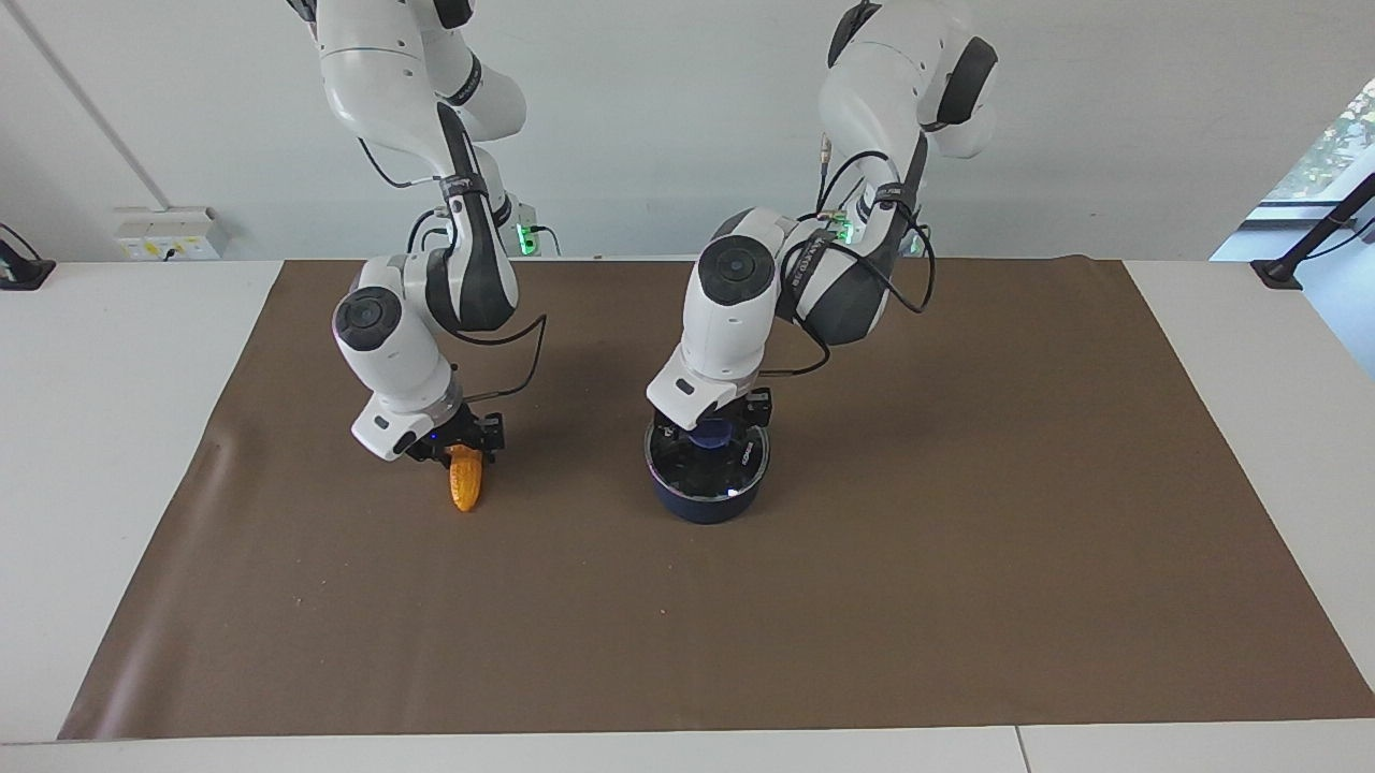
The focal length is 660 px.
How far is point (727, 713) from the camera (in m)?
0.791
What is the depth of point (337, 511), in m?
0.933
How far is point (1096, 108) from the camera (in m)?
1.732
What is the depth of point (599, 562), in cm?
90.0
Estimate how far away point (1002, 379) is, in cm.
109.0
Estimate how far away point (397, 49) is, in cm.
71.1
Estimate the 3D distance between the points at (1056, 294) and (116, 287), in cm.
169.2
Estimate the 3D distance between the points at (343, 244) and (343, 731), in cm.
158.4
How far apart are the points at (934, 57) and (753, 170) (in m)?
1.150
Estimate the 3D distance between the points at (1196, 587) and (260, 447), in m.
1.351
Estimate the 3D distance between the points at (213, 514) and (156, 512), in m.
0.080
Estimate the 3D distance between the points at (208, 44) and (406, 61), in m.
1.177
